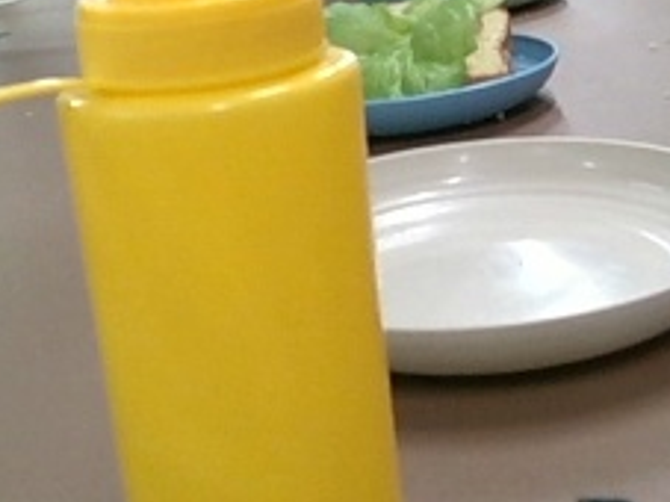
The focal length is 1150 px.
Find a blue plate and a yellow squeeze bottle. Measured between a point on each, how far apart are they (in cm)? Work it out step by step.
Blue plate: pixel (447, 107), depth ≈ 63.2 cm
Yellow squeeze bottle: pixel (216, 113), depth ≈ 15.9 cm
Offset in the image plane ≈ 8.2 cm
Depth offset = 63.2 − 15.9 = 47.3 cm
Straight-line distance = √(offset in the image plane² + depth offset²) = √(8.2² + 47.3²) = 48.0 cm
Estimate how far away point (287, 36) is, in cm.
16.5
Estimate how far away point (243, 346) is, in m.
0.167
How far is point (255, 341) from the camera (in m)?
0.167
